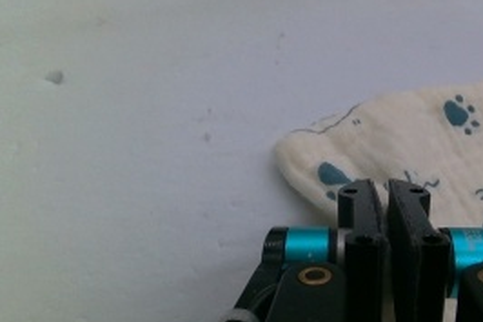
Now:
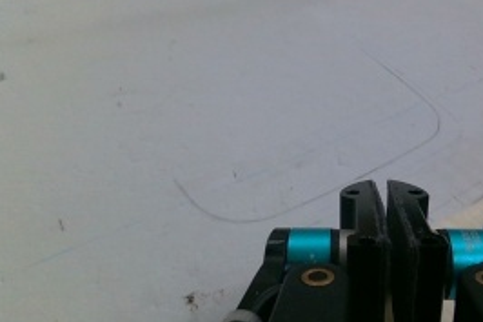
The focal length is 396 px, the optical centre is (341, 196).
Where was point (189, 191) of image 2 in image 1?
hidden
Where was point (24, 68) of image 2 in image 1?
[89, 65]
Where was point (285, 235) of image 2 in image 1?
on the gripper
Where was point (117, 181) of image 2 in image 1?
[195, 276]
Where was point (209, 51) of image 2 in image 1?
[328, 55]
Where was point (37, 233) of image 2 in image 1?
out of view
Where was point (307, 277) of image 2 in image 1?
on the gripper
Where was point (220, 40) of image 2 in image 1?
[342, 38]
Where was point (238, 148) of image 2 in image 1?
hidden
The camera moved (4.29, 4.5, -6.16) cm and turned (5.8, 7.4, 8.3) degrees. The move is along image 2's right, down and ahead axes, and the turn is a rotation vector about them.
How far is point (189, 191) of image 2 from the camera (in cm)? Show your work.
Same point in image 1: hidden, so can't triangulate
Depth ≈ 16.3 cm
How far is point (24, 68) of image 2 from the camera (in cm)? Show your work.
Same point in image 1: (89, 65)
Lens distortion: small
Without the rotation = (89, 65) rotated by (-5.8, -7.4, -8.3) degrees = (3, 141)
Shift in y = 141 - 68 = 73 px
Pixels from centre = 141 - 196 = -55 px
Depth = (focal length × move down - pixels from centre × move ahead) / shift = (396 × 4.5 - (-55) × (-6.16)) / 73 = (1782 - 338.8) / 73 = 1443.2 / 73 = 19.8 cm
